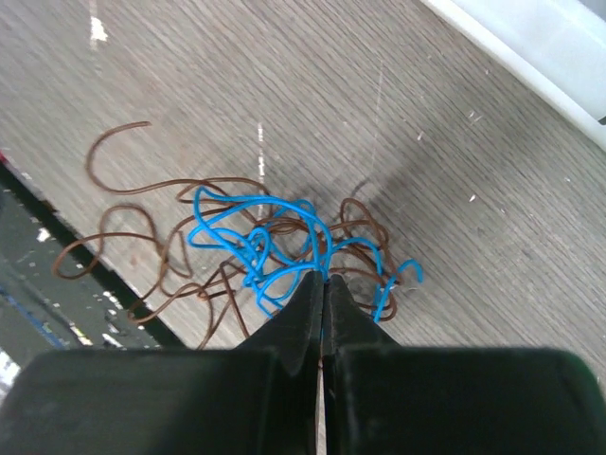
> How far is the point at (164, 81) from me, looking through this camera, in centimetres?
20.4 cm, roughly.
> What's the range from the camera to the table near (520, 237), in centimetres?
Somewhere near 16.8 cm.
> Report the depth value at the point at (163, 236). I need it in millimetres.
Depth: 228 mm.
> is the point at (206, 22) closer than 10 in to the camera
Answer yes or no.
Yes.
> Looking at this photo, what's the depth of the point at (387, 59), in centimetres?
That's 16.9 cm.
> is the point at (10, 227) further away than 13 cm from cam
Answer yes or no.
Yes.
